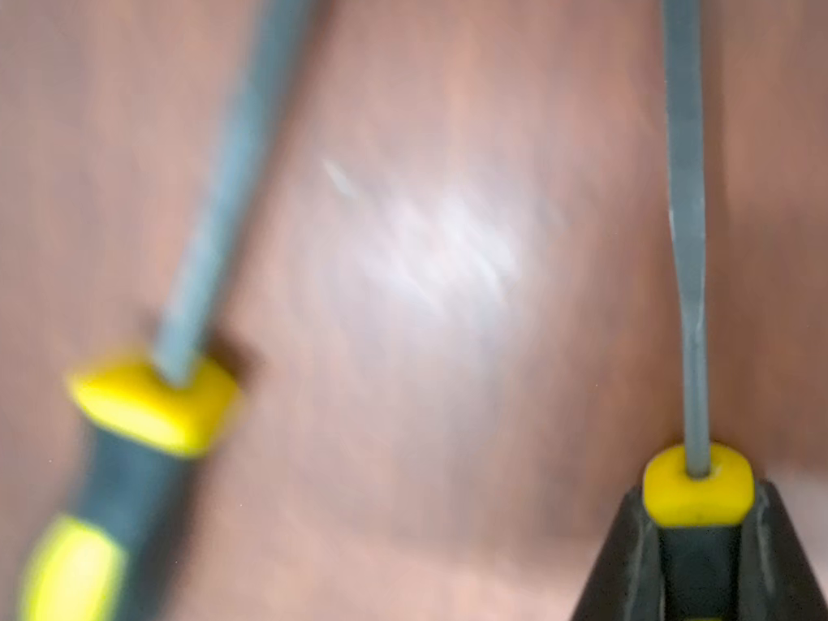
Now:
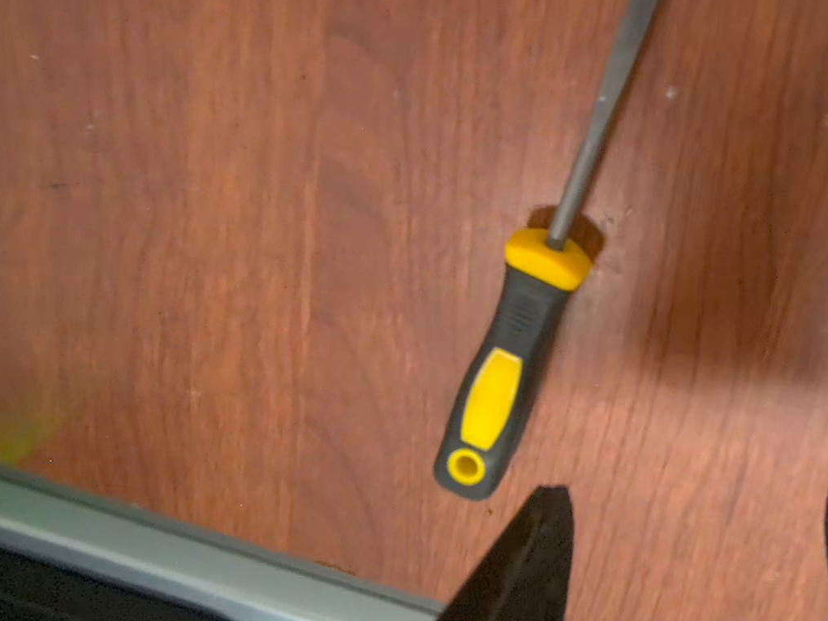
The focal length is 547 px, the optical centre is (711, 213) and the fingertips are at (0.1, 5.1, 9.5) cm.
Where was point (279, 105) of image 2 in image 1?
out of view
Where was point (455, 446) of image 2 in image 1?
out of view
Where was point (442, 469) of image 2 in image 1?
out of view
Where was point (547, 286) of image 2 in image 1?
[146, 445]
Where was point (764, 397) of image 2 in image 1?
[496, 555]
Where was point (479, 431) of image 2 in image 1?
out of view
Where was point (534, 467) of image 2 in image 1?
out of view
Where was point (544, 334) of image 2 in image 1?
[157, 502]
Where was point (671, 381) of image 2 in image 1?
[373, 540]
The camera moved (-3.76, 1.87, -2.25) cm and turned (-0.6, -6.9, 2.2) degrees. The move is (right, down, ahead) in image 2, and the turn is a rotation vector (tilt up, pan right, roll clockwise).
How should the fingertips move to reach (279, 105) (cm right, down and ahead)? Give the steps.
In image 1: out of view, so can't triangulate
Depth ≈ 11.6 cm
Right of the camera ≈ -9.2 cm
Down from the camera ≈ -2.1 cm
From the fingertips = (right, down, depth) - fingertips = (-9.2, -2.1, 11.6) - (0.1, 5.1, 9.5) = (-9.3, -7.2, 2.1) cm
Between the fingers? no
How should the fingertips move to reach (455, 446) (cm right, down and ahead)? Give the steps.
In image 1: out of view, so can't triangulate
Depth ≈ 12.1 cm
Right of the camera ≈ -5.7 cm
Down from the camera ≈ 4.8 cm
From the fingertips = (right, down, depth) - fingertips = (-5.7, 4.8, 12.1) - (0.1, 5.1, 9.5) = (-5.8, -0.3, 2.6) cm
Between the fingers? no
